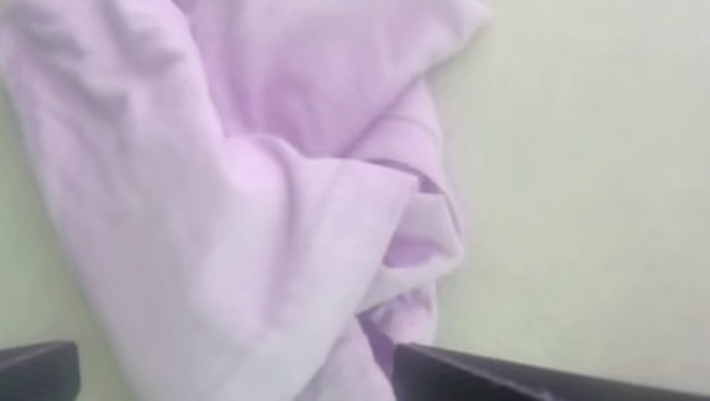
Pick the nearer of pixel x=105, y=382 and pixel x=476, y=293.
pixel x=476, y=293
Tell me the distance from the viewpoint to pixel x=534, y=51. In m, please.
around 0.213 meters
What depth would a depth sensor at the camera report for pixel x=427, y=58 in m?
around 0.214 meters
